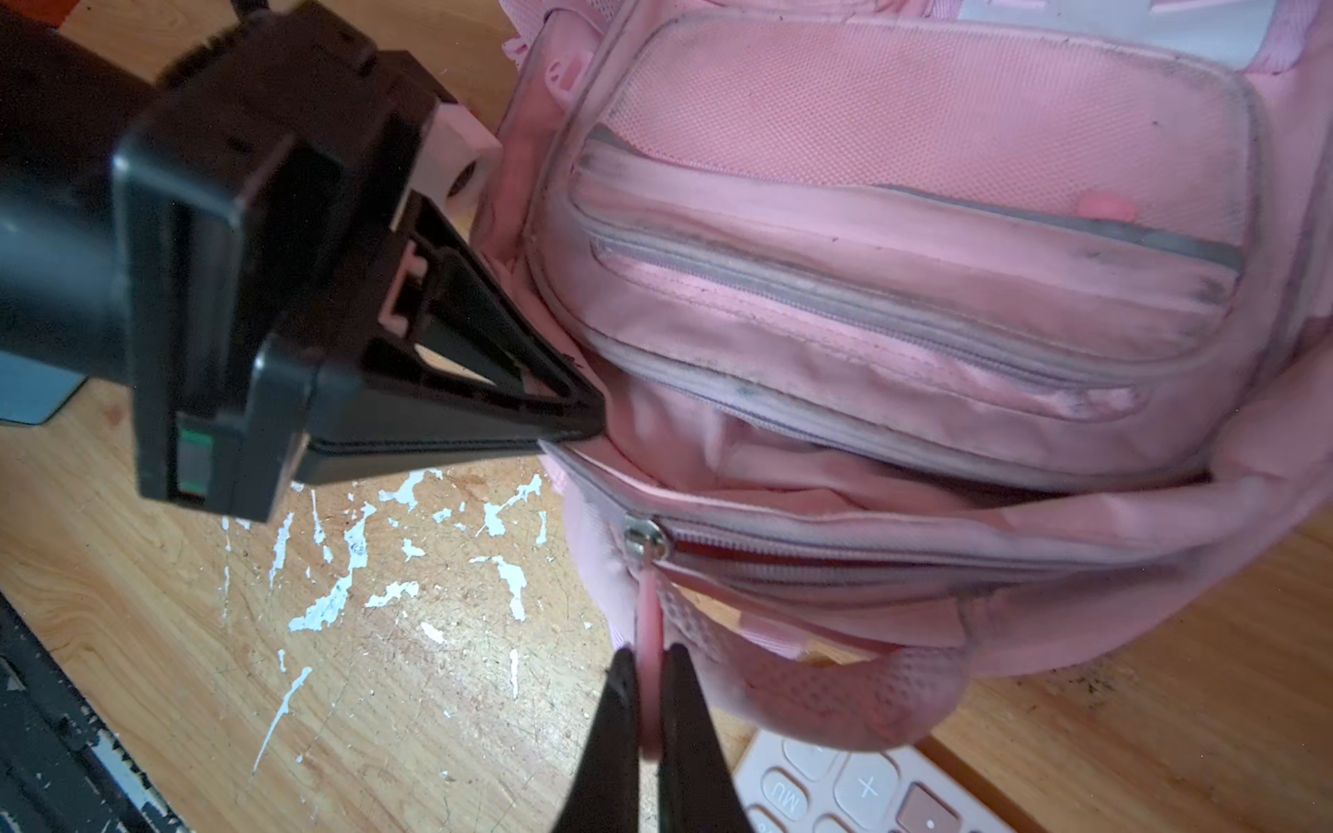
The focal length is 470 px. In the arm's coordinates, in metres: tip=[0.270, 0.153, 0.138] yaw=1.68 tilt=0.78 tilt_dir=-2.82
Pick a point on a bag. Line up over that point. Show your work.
Bag: at (918, 255)
Spot straight below the gripper: (702, 601)
Gap right in the picture ≈ 0.084 m
Gap up in the picture ≈ 0.109 m
Picture right, in the arm's axes = (cos(yaw), sin(yaw)) = (cos(1.68), sin(1.68)) = (-0.109, 0.994)
Picture up, in the arm's axes = (-sin(yaw), cos(yaw)) = (-0.994, -0.109)
Move = gap right · picture right + gap up · picture up = 0.084 · (-0.109, 0.994) + 0.109 · (-0.994, -0.109) = (-0.118, 0.072) m
New position = tip + move = (0.270, 0.153) + (-0.118, 0.072) = (0.152, 0.225) m
Length of the move = √((-0.118)² + 0.072²) = 0.138 m
Lined up before moving (within 0.02 m)? 0.138 ≥ 0.02, so no
